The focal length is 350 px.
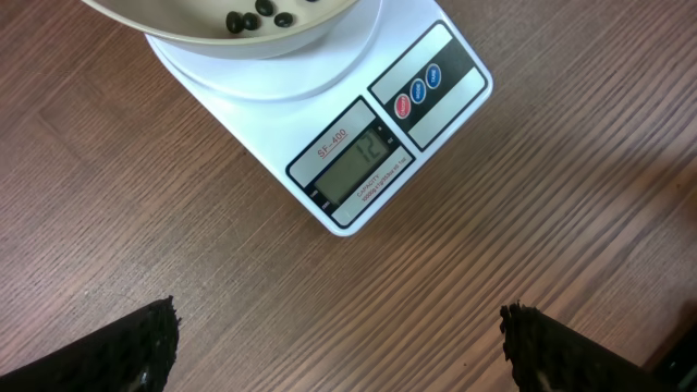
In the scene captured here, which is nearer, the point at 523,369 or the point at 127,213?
the point at 523,369

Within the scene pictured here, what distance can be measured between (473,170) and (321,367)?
7.01 inches

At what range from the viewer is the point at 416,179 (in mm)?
252

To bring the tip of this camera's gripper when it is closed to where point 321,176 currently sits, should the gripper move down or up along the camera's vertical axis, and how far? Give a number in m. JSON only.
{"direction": "up", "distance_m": 0.046}

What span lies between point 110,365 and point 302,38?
0.130 m

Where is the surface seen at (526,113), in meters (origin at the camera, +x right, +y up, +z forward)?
(0.132, 0.062, 0.262)

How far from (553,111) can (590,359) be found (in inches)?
9.61

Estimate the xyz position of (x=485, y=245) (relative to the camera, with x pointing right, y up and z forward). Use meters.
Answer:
(0.100, -0.036, 0.261)

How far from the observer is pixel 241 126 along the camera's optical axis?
0.211 m

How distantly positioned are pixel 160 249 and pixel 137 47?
13.1cm

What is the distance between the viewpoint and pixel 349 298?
9.81 inches

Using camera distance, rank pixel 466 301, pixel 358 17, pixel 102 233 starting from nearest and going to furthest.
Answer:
pixel 358 17 → pixel 102 233 → pixel 466 301

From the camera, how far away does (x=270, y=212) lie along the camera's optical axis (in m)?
0.239

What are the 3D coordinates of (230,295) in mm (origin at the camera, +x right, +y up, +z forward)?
(-80, -66, 238)

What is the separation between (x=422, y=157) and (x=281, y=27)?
0.383 ft

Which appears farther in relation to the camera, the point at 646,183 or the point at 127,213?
the point at 646,183

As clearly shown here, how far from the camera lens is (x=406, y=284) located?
0.835 ft

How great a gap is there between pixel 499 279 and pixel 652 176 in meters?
0.152

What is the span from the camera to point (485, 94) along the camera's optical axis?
23.9cm

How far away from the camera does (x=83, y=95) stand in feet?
0.724

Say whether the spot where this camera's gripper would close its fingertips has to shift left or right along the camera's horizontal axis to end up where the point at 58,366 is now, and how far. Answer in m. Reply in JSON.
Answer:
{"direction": "left", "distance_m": 0.048}

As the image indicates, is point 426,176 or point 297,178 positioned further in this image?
point 426,176

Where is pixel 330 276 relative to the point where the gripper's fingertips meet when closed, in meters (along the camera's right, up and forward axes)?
(-0.012, -0.021, 0.151)

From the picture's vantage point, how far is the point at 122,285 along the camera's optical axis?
0.749 ft

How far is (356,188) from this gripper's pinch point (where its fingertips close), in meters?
0.138

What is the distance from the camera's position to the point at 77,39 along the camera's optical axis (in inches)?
8.62

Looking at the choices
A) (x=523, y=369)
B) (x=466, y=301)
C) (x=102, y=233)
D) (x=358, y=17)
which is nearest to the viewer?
(x=523, y=369)
